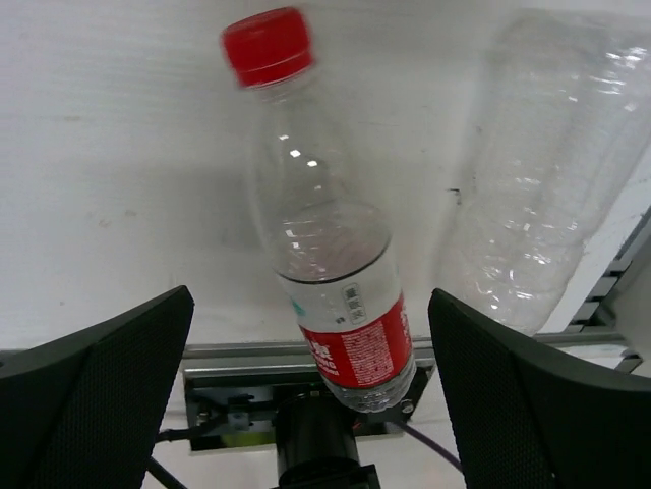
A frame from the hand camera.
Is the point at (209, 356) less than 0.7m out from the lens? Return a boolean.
True
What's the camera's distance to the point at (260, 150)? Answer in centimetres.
20.2
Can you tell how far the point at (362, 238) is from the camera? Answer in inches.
7.1
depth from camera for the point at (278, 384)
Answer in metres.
0.316
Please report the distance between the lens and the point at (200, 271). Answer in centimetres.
24.2
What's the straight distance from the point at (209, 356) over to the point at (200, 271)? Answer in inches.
3.2
